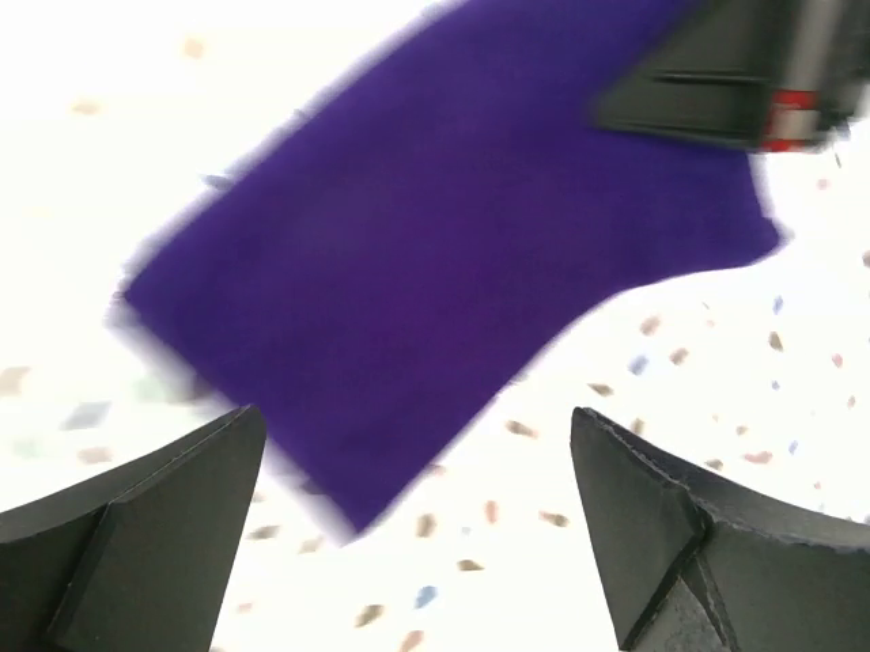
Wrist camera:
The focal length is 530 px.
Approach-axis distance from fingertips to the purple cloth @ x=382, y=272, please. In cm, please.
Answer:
Approx. 11.2 centimeters.
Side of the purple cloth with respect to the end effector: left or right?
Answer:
Left.
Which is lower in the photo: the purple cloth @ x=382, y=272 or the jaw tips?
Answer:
The jaw tips.
